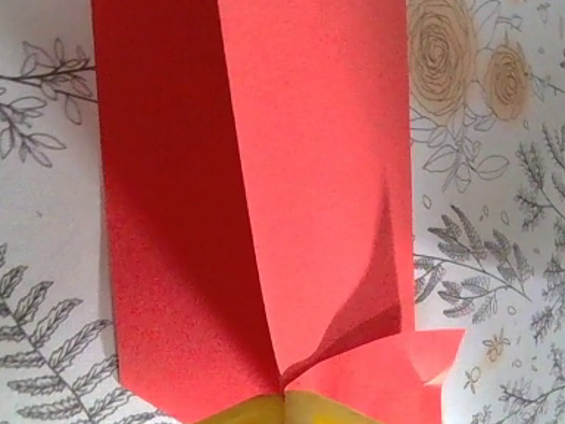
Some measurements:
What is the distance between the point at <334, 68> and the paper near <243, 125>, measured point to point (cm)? The distance is about 3 cm.
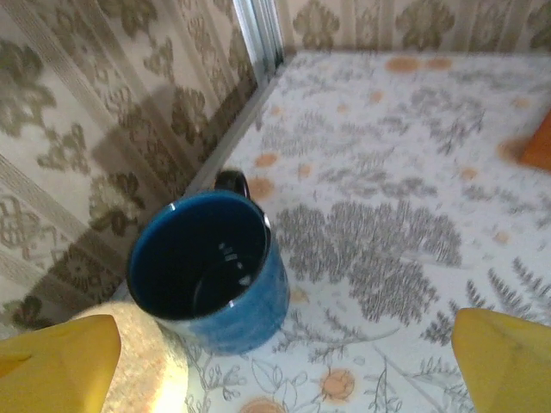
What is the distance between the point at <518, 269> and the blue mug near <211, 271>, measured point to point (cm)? The distance is about 23 cm.
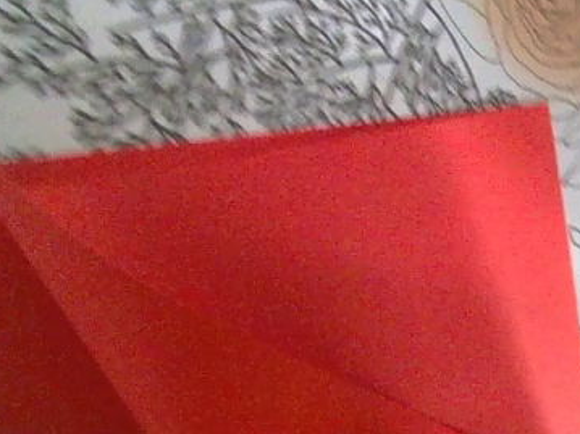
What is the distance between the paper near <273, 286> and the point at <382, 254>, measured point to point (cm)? The distance is about 2 cm.
